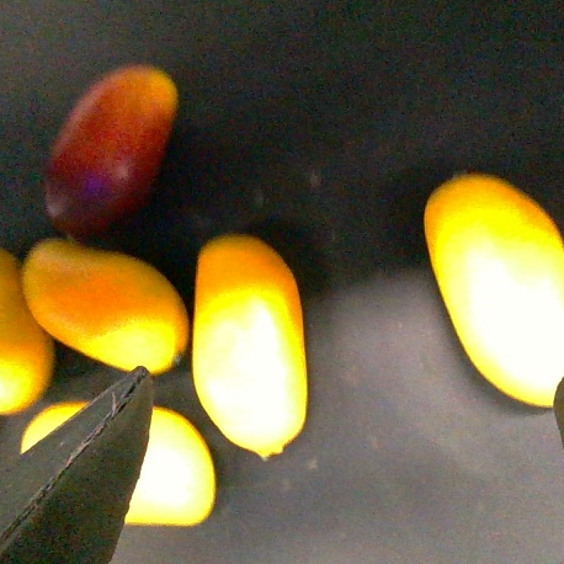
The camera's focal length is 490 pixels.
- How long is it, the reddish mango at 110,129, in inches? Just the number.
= 5
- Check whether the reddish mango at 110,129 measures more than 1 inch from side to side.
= Yep
